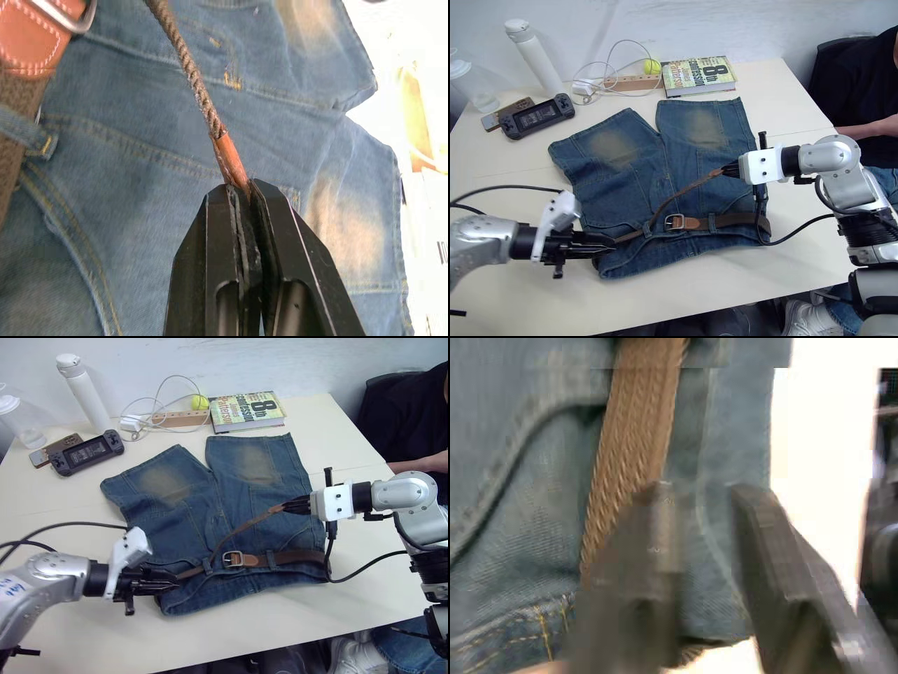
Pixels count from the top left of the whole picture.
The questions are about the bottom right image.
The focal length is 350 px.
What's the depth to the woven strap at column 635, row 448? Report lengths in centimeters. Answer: 11 cm
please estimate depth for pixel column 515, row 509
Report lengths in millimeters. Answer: 112 mm
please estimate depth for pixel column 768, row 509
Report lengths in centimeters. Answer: 8 cm
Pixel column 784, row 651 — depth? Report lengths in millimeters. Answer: 65 mm
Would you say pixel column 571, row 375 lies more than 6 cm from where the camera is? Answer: yes
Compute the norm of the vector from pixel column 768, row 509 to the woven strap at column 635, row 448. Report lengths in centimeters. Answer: 5 cm
